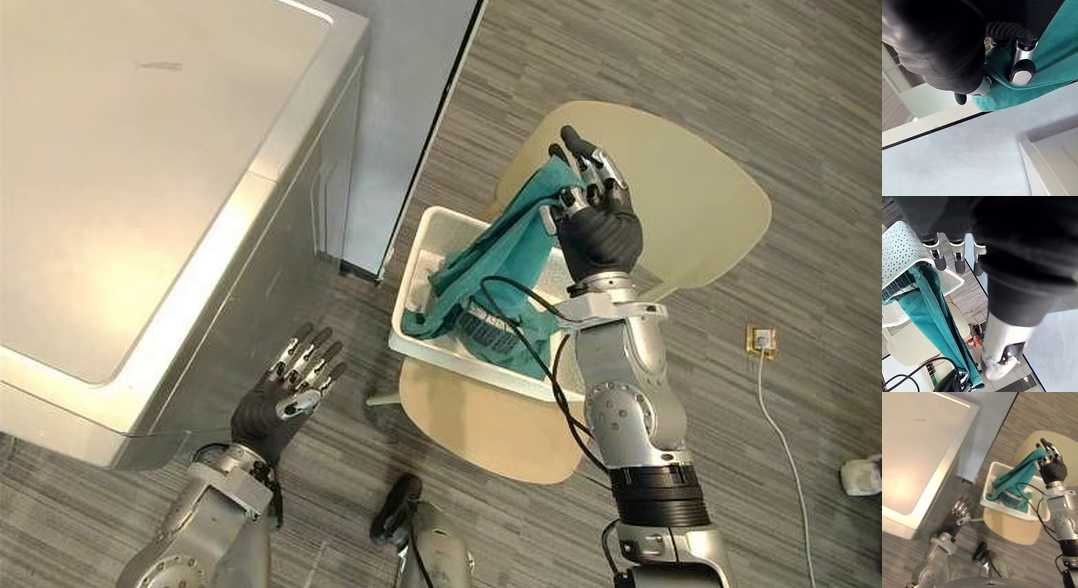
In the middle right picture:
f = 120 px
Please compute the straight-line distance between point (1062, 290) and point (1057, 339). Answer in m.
Roughly 0.472 m.
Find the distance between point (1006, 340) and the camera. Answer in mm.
Looks like 81 mm.
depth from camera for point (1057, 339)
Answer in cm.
44.4 cm from the camera.
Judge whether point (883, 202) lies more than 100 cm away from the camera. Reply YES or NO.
NO
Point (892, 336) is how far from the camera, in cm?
It's about 52.7 cm away.
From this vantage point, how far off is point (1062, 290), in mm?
Point (1062, 290) sits about 63 mm away.
